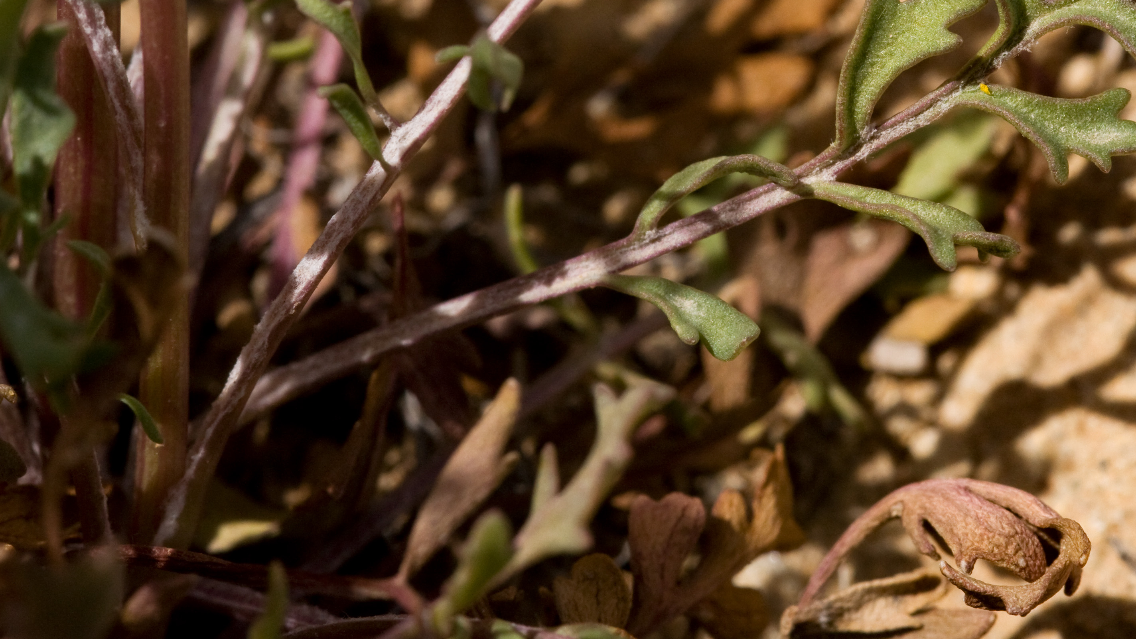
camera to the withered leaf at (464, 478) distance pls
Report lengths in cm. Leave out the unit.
9.8
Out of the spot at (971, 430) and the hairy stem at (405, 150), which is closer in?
hairy stem at (405, 150)
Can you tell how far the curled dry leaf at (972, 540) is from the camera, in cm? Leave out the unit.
10.1
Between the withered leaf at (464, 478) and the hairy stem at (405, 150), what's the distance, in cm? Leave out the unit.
1.9
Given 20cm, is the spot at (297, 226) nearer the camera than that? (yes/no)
Yes.
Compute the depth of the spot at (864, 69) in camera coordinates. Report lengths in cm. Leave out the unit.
10.0
